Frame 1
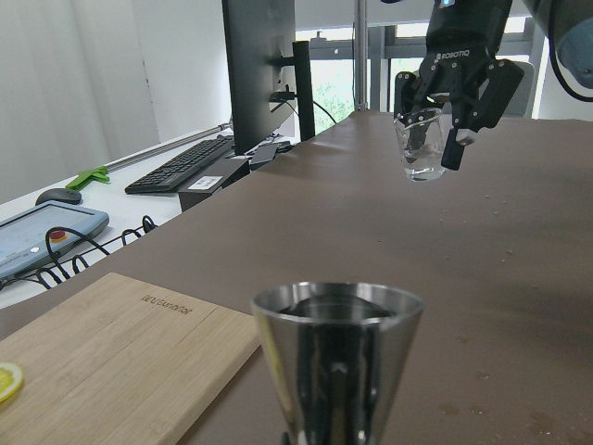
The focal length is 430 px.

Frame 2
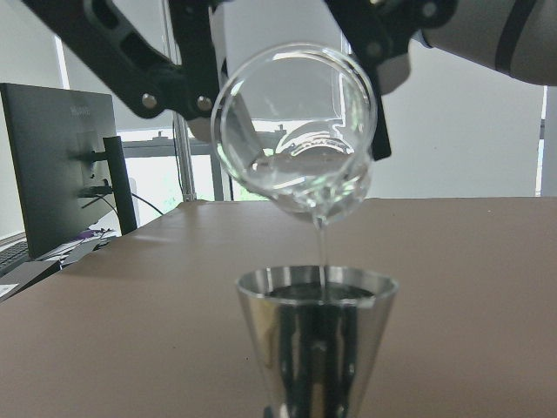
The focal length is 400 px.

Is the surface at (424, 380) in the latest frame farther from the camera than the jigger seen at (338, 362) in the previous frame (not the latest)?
Yep.
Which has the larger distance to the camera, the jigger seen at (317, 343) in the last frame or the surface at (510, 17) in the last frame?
surface at (510, 17) in the last frame
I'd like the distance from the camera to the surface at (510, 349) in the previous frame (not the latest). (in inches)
16
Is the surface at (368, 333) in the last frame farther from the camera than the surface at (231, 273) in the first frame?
Nope.
